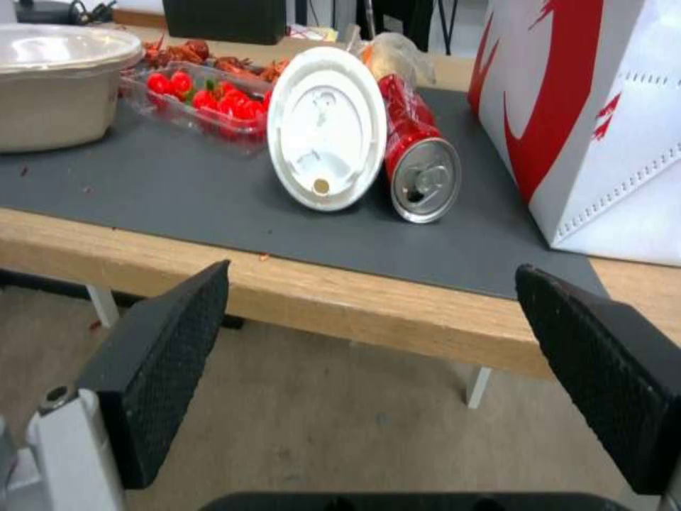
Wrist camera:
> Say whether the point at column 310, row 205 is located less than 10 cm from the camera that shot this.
no
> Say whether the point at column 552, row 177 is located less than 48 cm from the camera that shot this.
yes
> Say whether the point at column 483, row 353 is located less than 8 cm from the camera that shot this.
no
